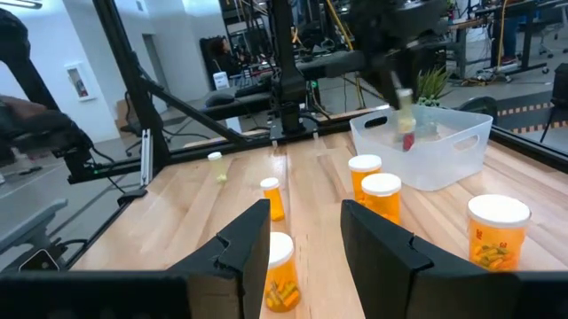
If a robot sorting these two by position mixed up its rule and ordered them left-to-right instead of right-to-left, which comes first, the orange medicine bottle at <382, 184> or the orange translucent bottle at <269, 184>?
the orange translucent bottle

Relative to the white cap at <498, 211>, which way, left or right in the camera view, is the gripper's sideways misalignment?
left

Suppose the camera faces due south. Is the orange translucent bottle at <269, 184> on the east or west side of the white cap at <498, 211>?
east

